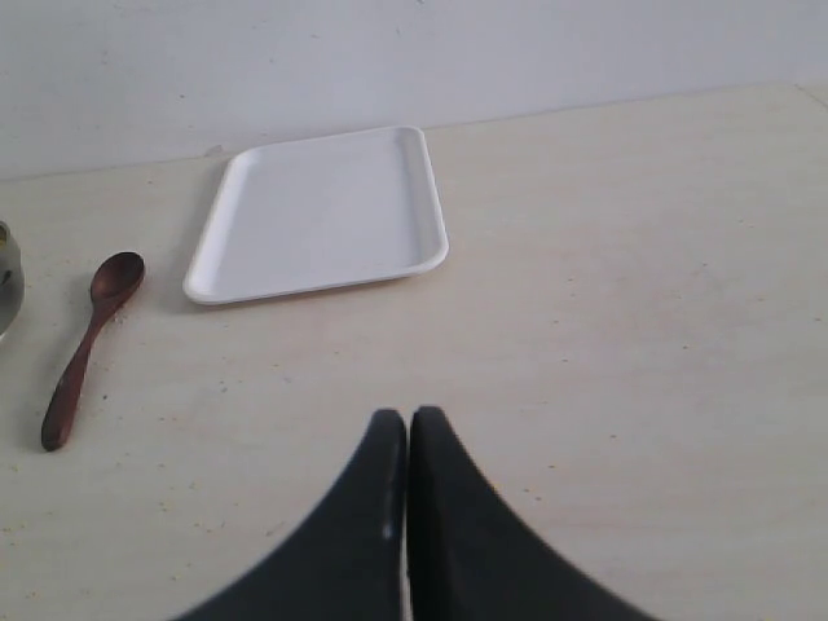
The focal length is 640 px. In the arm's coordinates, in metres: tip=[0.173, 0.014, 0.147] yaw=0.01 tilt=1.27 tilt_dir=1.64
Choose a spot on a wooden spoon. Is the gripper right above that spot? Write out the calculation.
Wooden spoon: pixel (84, 351)
Spot straight below the gripper: below the image
Gap right in the image ≈ -0.239 m
Gap up in the image ≈ 0.228 m
Image right, in the arm's axes = (cos(yaw), sin(yaw)) = (cos(0.01), sin(0.01)) = (1.000, 0.010)
Image up, in the arm's axes = (-sin(yaw), cos(yaw)) = (-0.010, 1.000)
Move = gap right * image right + gap up * image up = -0.239 * (1.000, 0.010) + 0.228 * (-0.010, 1.000) = (-0.241, 0.226) m
New position = tip + move = (0.173, 0.014) + (-0.241, 0.226) = (-0.068, 0.240) m
Length of the move = sqrt((-0.241)^2 + 0.226^2) = 0.330 m
Lined up (within 0.02 m)? 0.330 >= 0.02, so no
